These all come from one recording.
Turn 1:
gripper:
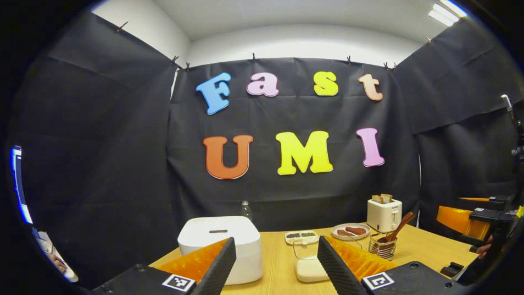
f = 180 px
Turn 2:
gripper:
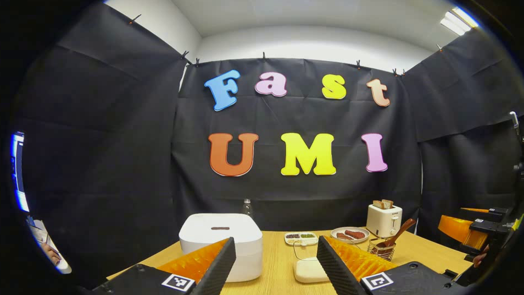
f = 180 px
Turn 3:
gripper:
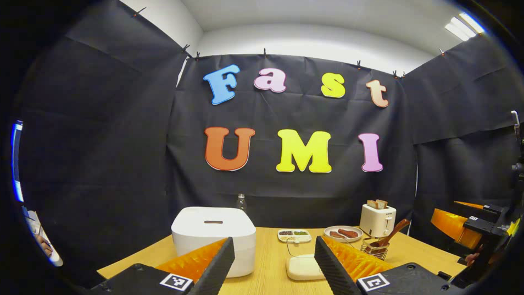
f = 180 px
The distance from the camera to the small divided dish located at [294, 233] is 735 mm.
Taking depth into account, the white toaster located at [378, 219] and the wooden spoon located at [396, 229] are 261 mm apart.
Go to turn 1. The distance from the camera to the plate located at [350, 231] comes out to 674 mm.
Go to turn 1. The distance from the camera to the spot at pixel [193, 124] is 1136 mm.
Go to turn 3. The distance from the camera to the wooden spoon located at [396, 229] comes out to 378 mm.
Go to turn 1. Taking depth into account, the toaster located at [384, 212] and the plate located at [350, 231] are 196 mm apart.
